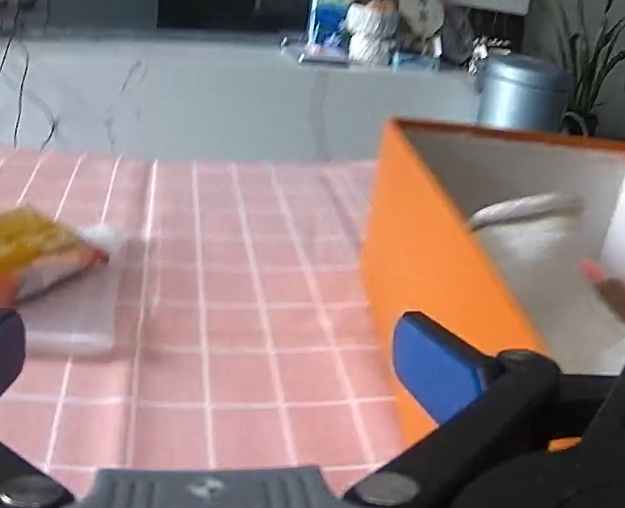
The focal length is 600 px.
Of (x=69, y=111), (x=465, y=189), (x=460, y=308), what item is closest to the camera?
(x=460, y=308)

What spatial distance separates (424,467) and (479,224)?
0.225 m

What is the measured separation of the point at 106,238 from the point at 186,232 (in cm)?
6.8

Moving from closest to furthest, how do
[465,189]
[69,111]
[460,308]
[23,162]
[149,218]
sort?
[460,308] < [465,189] < [149,218] < [23,162] < [69,111]

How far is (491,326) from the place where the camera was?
221mm

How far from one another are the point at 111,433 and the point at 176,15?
1596 millimetres

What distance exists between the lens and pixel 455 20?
1.763 meters

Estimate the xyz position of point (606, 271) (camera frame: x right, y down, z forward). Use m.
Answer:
(0.244, 0.021, 0.459)

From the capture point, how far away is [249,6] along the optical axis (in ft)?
5.478

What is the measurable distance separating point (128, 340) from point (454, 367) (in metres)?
0.264

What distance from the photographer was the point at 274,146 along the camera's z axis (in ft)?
5.332

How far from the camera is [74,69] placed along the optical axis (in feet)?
4.613

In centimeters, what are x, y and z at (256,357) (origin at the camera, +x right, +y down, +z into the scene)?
(-3.2, 6.1, 35.0)

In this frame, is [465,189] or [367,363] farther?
[465,189]

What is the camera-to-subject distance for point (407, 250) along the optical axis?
33.4 centimetres

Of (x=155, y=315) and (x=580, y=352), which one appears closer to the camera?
(x=580, y=352)

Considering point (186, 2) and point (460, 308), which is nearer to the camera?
point (460, 308)

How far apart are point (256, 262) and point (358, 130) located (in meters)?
1.269

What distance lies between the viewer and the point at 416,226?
0.323 meters

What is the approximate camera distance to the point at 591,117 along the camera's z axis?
182.9cm

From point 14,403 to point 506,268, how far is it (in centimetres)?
25.4

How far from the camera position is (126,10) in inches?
62.71

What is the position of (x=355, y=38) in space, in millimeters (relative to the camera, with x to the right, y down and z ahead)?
(135, -609, 1654)
